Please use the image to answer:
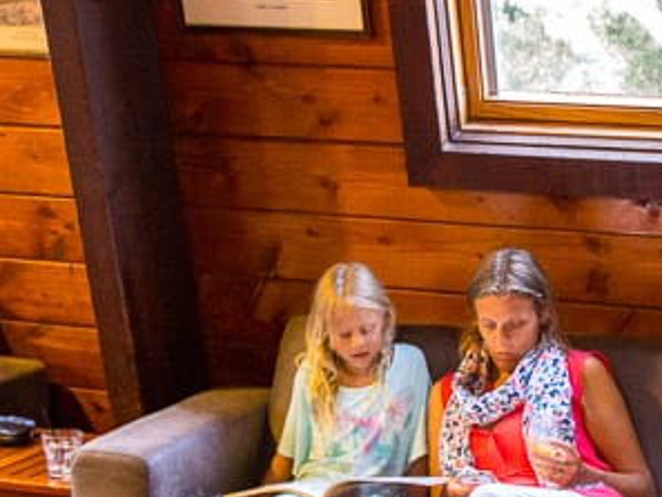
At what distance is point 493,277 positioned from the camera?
13.4ft

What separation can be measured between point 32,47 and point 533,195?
1.17 m

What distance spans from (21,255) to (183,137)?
0.55m

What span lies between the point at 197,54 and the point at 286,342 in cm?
66

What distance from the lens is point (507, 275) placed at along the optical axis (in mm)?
4074

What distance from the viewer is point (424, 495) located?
163 inches

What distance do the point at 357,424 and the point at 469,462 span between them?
0.25m

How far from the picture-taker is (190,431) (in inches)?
168

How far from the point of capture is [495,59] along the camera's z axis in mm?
4443

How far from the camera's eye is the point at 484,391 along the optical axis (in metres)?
4.15

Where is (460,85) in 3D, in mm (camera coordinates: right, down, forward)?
(272, -342, 4452)

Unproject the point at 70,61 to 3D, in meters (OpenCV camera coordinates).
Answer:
(-0.53, -0.38, 4.35)

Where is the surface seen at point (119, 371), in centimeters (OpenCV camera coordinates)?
(-46, 27, 466)

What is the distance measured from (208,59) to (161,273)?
48cm

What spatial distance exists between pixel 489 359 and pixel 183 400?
2.73 feet

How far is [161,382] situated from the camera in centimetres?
470

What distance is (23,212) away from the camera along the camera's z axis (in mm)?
4952

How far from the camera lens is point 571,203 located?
4.37 meters
